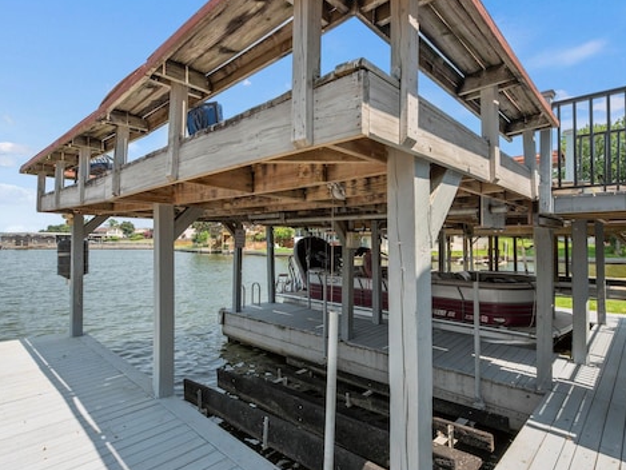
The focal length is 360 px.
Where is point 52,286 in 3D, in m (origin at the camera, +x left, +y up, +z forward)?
(14.67, -2.92, 21.34)

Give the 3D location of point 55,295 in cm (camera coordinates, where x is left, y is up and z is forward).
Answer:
(1227, -292, 1802)

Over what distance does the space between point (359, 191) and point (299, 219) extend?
151 inches

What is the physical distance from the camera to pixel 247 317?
9422 millimetres

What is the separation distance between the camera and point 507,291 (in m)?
6.87

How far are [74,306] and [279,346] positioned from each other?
14.2 feet

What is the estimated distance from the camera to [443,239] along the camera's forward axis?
11.1 m

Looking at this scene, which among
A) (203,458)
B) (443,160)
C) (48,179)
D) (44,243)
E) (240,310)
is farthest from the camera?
(44,243)

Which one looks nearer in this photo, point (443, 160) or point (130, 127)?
point (443, 160)

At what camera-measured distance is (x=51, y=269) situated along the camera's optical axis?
3490 centimetres

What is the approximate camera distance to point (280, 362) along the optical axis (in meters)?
8.49

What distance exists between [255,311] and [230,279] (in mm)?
14714

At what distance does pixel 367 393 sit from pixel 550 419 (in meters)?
2.76

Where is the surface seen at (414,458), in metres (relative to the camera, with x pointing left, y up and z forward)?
(-0.58, -1.27, 1.99)

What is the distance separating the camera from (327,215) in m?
6.63

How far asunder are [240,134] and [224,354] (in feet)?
25.8

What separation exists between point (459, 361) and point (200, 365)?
18.2ft

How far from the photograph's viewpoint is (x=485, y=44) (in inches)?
89.7

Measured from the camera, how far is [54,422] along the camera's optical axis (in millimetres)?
4237

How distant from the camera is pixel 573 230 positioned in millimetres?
5109

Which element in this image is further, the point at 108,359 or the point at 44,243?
the point at 44,243

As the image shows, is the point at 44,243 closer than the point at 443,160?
No

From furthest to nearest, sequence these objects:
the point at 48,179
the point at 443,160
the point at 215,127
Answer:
the point at 48,179 > the point at 215,127 > the point at 443,160
